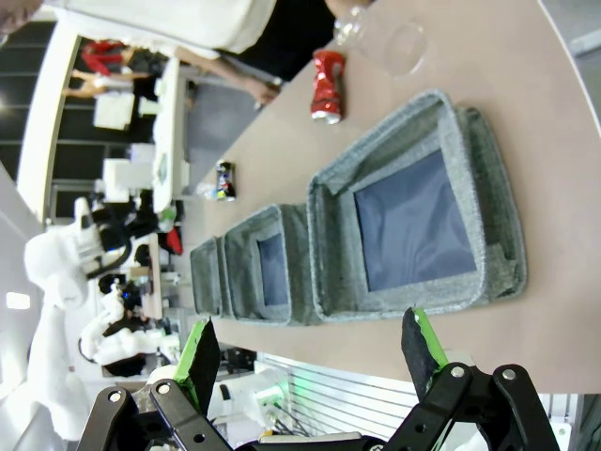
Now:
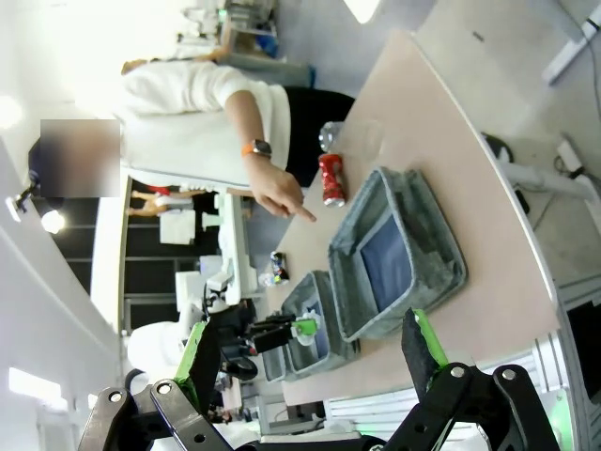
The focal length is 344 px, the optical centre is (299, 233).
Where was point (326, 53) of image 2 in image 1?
out of view
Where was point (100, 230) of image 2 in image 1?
[33, 111]
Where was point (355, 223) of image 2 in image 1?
[364, 157]
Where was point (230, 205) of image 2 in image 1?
[173, 94]
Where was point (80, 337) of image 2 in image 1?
[2, 230]
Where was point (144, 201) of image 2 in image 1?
[83, 81]
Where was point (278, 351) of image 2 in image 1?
[211, 279]
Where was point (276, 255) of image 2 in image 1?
[223, 164]
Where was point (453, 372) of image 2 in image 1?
on the gripper
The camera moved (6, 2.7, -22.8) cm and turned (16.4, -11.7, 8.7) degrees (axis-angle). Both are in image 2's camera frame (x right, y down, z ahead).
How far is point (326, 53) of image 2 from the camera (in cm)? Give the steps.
Match in image 1: out of view, so can't triangulate
Depth by eye: about 286.0 cm
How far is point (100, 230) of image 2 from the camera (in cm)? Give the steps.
Match in image 1: (33, 111)
Lens distortion: too large to triangulate
Depth by eye: about 600.6 cm
